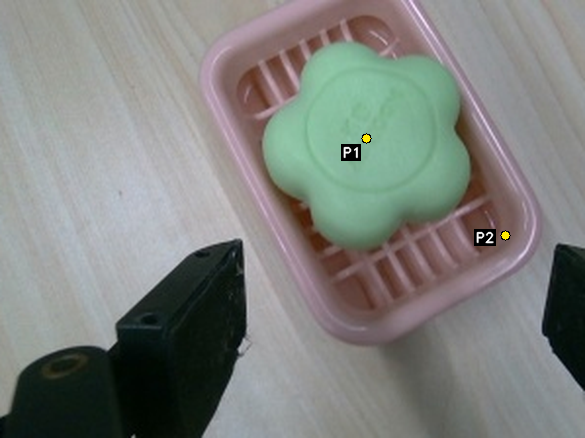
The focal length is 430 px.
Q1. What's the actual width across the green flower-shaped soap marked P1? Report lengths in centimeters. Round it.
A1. about 6 cm

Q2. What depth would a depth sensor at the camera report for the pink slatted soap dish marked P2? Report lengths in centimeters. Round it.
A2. about 15 cm

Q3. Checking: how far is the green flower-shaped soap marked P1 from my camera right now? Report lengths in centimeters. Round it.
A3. about 13 cm

